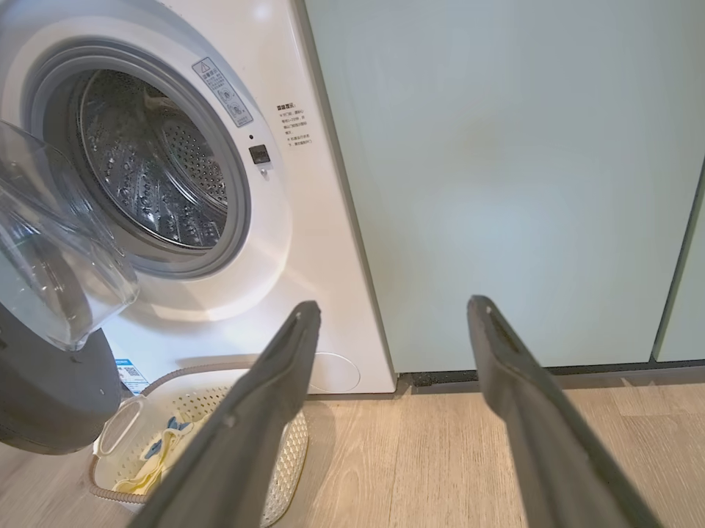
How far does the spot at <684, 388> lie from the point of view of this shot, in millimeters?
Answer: ~552 millimeters
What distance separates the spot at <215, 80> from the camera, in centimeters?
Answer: ~43.5 centimeters
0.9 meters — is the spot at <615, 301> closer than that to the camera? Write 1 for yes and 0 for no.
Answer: 1
